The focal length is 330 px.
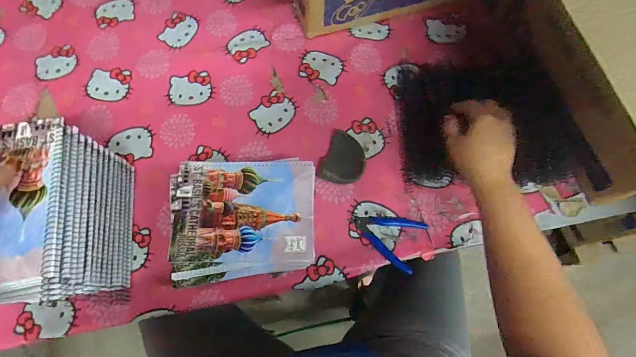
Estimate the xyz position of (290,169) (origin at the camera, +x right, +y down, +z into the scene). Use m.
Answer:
(-0.041, -0.013, 0.498)

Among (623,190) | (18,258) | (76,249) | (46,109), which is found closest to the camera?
(18,258)

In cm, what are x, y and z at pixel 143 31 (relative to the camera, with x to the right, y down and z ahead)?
(-34.6, -29.3, 66.5)

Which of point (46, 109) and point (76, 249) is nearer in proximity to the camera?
point (76, 249)

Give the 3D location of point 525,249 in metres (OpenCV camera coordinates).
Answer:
(0.224, 0.077, 0.361)

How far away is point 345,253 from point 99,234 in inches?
13.80

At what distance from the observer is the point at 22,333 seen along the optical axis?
492 mm

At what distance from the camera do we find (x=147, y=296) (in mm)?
499

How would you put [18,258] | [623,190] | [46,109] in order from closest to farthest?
1. [18,258]
2. [623,190]
3. [46,109]

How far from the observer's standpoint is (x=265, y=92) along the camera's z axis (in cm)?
62.1

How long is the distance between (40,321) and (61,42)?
0.52 meters

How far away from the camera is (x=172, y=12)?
67.8 cm

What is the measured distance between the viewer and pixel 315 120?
603mm

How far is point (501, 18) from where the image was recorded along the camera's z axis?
24.16 inches

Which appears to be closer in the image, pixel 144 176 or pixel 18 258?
pixel 18 258

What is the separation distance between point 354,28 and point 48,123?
530 millimetres

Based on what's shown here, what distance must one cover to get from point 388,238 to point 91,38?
0.69 meters

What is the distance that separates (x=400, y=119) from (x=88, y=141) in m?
0.49

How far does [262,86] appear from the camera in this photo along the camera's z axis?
62.4cm

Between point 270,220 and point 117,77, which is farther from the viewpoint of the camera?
point 117,77

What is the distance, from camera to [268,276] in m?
0.52

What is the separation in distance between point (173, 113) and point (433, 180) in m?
0.48

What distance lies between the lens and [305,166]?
1.637 ft
